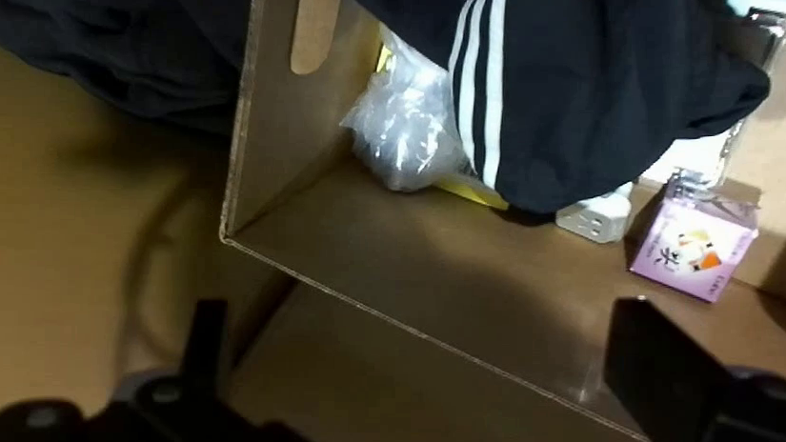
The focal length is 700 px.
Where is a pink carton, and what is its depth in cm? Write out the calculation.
Pixel: (694, 247)
Edges: (674, 289), (718, 192)
Size in pixels = √((718 − 674)² + (289 − 192)²) = 107 px
Actual size ≈ 7.7 cm
Distance from the camera = focal length × actual size ÷ size in pixels = 700 × 7.7 ÷ 107 = 50.4 cm
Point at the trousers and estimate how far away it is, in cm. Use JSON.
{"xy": [594, 75], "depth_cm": 38.2}
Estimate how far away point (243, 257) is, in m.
0.469
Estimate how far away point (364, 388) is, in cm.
42.0
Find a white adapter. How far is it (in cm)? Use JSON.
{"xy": [596, 216], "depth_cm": 54.2}
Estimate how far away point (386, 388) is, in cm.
42.3
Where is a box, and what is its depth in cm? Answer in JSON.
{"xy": [441, 281], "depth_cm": 46.6}
